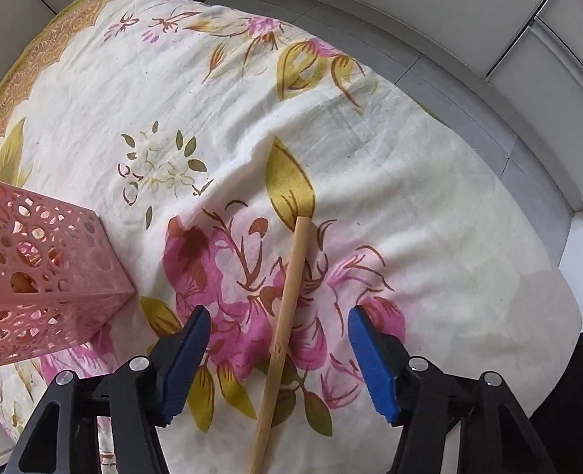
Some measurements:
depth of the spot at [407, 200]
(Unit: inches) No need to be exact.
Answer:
5in from the camera.
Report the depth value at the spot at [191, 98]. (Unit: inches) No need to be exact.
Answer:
I'd estimate 6in.
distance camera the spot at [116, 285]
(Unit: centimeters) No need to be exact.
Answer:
Roughly 13cm from the viewpoint.
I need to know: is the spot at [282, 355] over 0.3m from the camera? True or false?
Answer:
false
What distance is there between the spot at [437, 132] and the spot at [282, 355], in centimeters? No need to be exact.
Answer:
Close to 15cm.
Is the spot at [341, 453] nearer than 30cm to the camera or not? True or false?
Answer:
true
